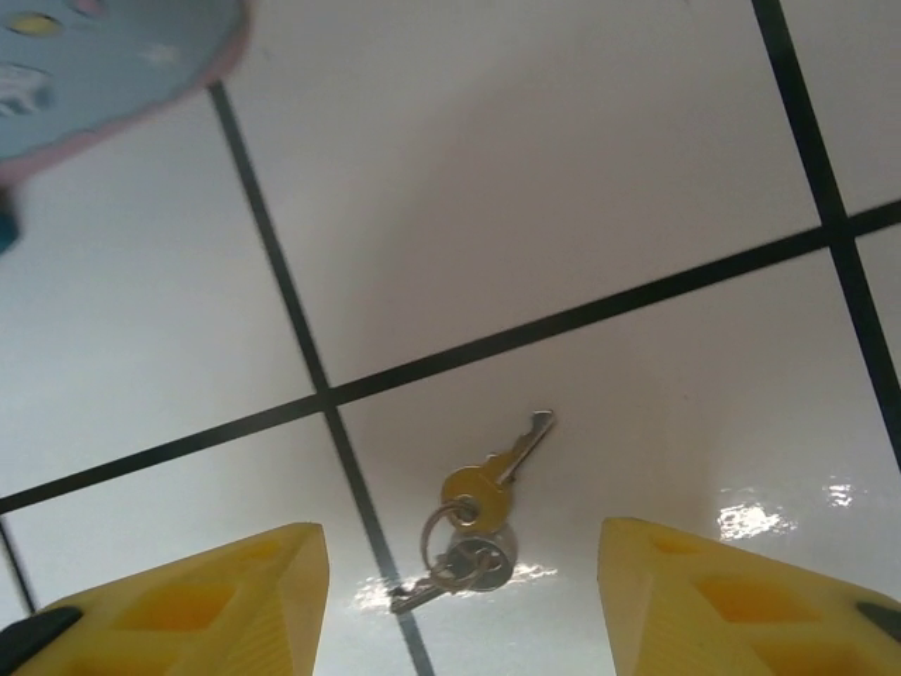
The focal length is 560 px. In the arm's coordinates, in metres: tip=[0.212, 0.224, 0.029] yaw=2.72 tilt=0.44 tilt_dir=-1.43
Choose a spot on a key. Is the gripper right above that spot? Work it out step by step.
Key: at (483, 486)
Where the gripper would land: (485, 505)
Offset right in the image ~ -0.001 m
Offset up in the image ~ 0.004 m
Image right, in the arm's axes = (cos(yaw), sin(yaw)) = (cos(2.72), sin(2.72)) = (-0.912, 0.409)
Image up, in the arm's axes = (-sin(yaw), cos(yaw)) = (-0.409, -0.912)
Move = offset right * image right + offset up * image up = -0.001 * (-0.912, 0.409) + 0.004 * (-0.409, -0.912) = (-0.001, -0.004) m
Target = tip + move = (0.212, 0.224) + (-0.001, -0.004) = (0.211, 0.220) m
Length of the move = sqrt((-0.001)**2 + (-0.004)**2) = 0.004 m
Lined up (within 0.02 m)? 0.004 < 0.02, so yes
